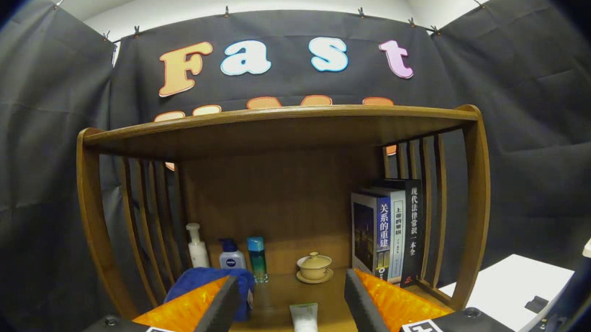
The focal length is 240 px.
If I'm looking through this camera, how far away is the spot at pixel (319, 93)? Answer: 96.8 centimetres
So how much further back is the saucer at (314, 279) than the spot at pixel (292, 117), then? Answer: 26.5 centimetres
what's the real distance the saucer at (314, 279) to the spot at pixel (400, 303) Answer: 46.8 centimetres
